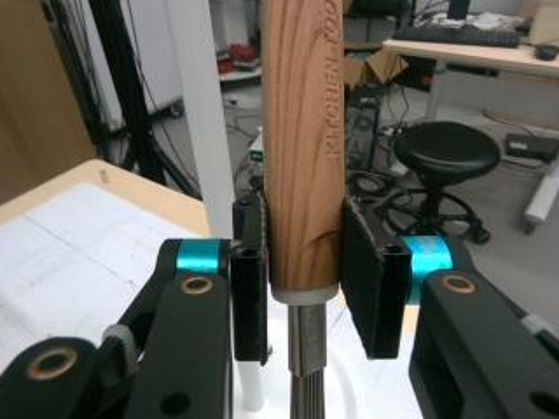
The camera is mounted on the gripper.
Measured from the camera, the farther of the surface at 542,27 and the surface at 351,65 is the surface at 351,65.
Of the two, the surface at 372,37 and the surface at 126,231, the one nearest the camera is the surface at 126,231.
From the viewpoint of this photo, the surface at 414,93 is 2.7 meters away.
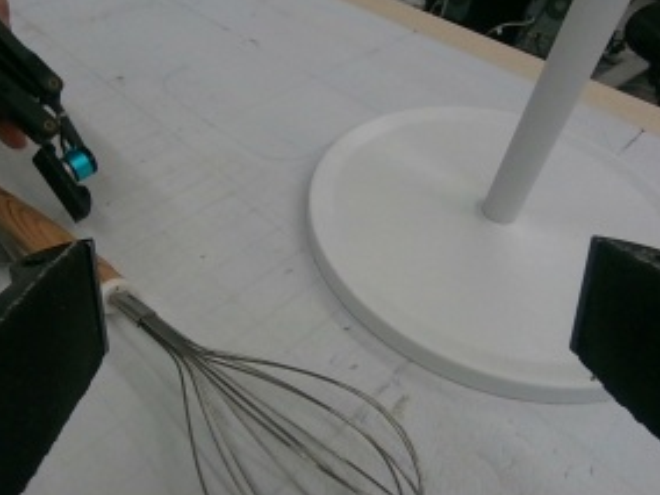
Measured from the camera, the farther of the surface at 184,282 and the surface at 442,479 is the surface at 184,282.
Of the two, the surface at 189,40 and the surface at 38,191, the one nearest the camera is the surface at 38,191.
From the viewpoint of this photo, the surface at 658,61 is 1.0 meters away.
